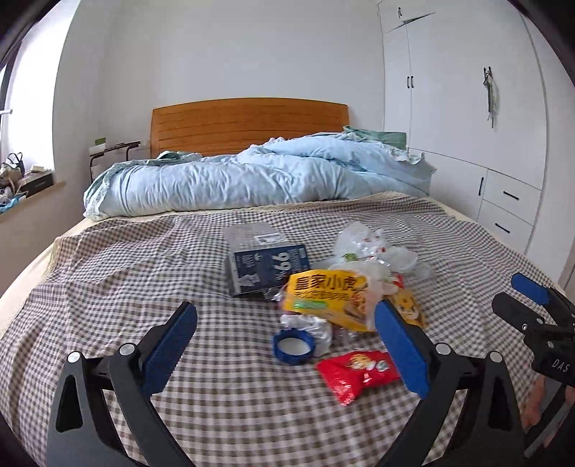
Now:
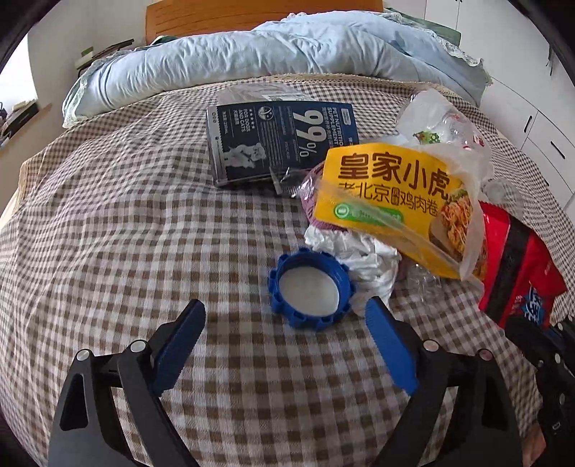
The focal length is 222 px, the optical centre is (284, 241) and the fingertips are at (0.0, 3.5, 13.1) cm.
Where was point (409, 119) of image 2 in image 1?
[339, 246]
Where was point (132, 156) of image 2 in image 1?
[171, 269]
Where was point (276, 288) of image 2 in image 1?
[276, 347]
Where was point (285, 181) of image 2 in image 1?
[269, 293]
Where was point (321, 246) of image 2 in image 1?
[289, 323]
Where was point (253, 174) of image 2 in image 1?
[253, 289]
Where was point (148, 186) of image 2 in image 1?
[190, 292]
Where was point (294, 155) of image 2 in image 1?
[274, 279]
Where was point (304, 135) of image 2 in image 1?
[278, 268]
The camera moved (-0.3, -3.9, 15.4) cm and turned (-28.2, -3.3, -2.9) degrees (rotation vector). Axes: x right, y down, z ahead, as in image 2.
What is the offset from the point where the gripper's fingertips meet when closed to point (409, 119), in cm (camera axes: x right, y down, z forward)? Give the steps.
In image 1: (339, 246)
Lens distortion: too large to triangulate
Depth ≈ 15.6 cm
Right of the camera ≈ 11.4 cm
Down from the camera ≈ -11.1 cm
Offset = (right, down, depth) − fingertips = (11.4, -11.1, 15.6) − (0.0, 3.5, 13.1) = (11.4, -14.6, 2.5) cm
Would closing now pinch that exact spot? no
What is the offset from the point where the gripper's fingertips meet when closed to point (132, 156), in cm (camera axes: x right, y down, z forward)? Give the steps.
In image 1: (171, 269)
Lens distortion: too large to triangulate
Depth ≈ 21.0 cm
Right of the camera ≈ -18.6 cm
Down from the camera ≈ -10.4 cm
Offset = (right, down, depth) − fingertips = (-18.6, -10.4, 21.0) − (0.0, 3.5, 13.1) = (-18.6, -13.9, 7.9) cm
Would closing now pinch that exact spot? no
